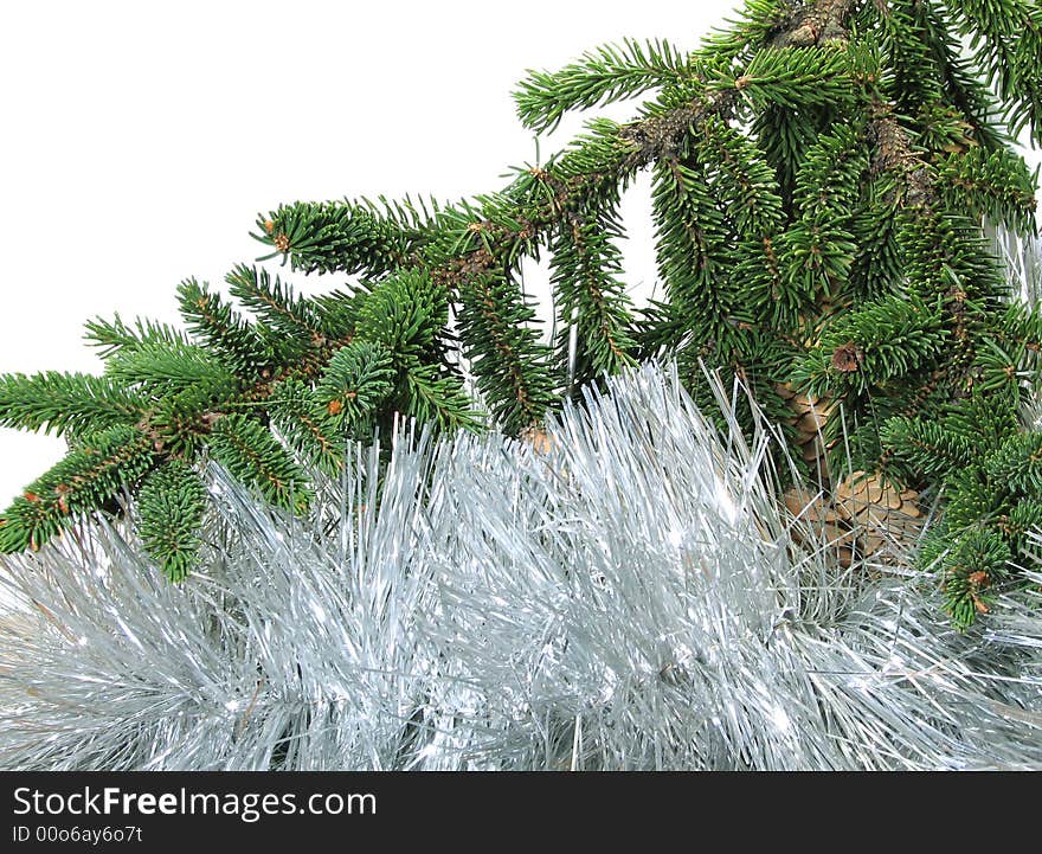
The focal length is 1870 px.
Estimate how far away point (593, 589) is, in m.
0.73
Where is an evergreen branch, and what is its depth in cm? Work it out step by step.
Pixel: (591, 297)
Opposite edges: (584, 214), (593, 378)
Span in the image = √((593 - 584)² + (378 - 214)²) = 164 px
Physical span ≈ 7.0 cm
Distance from the camera = focal length · physical span / span in the image = 1870 · 7.0 / 164 = 79.8 cm
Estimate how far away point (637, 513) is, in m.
0.76
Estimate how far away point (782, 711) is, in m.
0.72
